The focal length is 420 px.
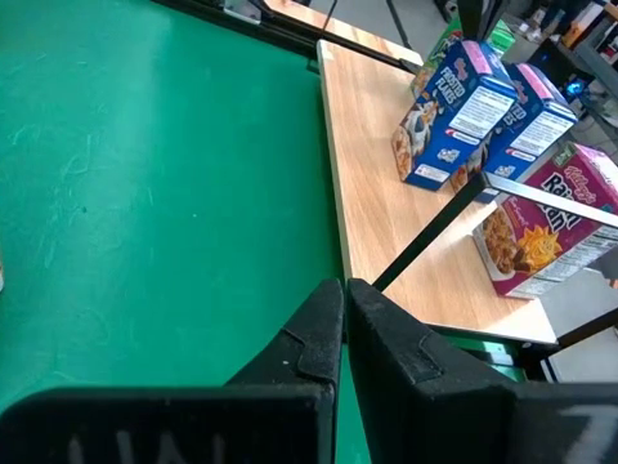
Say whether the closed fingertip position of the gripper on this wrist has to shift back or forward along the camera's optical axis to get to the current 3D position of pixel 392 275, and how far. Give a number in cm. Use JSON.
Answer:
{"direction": "forward", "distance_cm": 14.7}

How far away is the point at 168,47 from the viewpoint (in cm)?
48.1

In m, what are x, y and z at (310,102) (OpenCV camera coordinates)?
(0.002, -0.161, 0.524)

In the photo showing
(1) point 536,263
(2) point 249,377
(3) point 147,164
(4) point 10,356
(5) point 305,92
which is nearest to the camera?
(2) point 249,377

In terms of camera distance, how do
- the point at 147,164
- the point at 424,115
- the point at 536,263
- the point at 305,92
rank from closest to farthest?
the point at 536,263 → the point at 147,164 → the point at 424,115 → the point at 305,92

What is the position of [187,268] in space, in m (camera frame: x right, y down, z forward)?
(-0.090, 0.027, 0.313)

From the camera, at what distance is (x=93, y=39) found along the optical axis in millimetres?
436

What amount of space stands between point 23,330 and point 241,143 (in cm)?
25.2

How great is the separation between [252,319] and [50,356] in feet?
0.417

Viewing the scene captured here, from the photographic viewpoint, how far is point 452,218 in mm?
213

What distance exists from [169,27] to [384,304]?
20.80 inches

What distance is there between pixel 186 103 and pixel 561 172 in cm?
35.0

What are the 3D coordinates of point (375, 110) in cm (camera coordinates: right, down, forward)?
(7.6, -14.0, 48.4)

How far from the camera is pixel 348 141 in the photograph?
1.387 feet

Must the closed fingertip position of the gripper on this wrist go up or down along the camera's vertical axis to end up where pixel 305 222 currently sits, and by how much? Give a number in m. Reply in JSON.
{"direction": "up", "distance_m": 0.027}

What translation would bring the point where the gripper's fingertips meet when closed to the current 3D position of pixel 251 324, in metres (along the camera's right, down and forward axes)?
(-0.053, 0.048, 0.196)

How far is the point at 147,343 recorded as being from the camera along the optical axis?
0.268 m

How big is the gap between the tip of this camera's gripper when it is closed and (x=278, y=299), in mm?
223

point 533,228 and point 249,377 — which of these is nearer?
point 249,377

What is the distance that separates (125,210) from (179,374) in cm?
13.5

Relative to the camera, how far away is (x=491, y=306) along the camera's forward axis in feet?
1.153

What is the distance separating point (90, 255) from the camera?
290 millimetres

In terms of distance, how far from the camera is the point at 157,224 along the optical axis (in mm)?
326

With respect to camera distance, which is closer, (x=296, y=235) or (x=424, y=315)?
(x=424, y=315)

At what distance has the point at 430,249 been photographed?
0.368 meters

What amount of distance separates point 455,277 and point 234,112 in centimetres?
28.0

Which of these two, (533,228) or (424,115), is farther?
(424,115)
